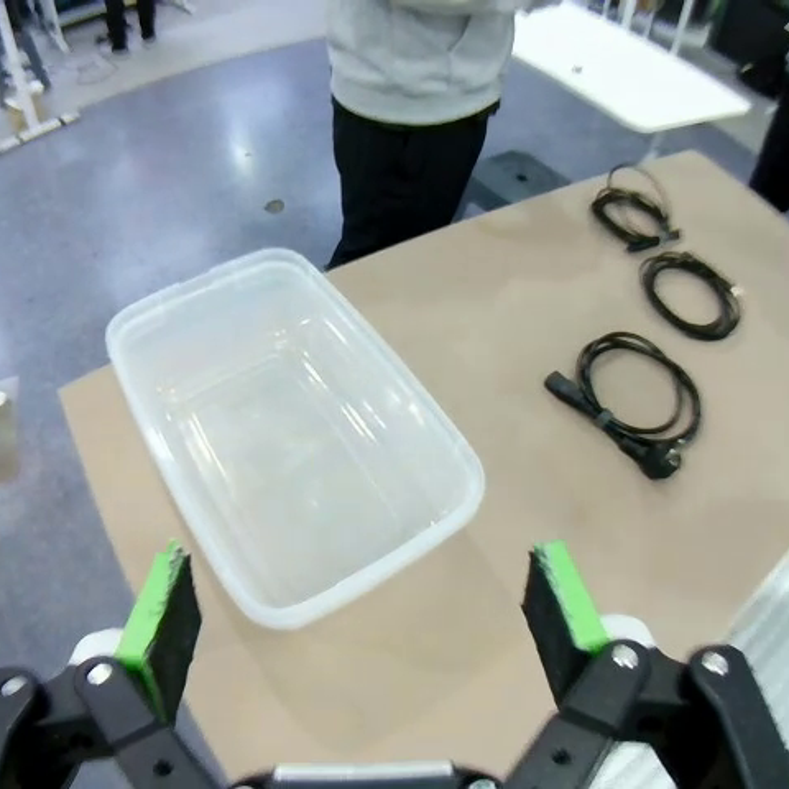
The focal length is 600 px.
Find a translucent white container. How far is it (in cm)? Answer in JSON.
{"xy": [318, 472], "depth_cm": 56.2}
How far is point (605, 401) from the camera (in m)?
0.625
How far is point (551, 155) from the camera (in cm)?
235.5
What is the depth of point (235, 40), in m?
3.168
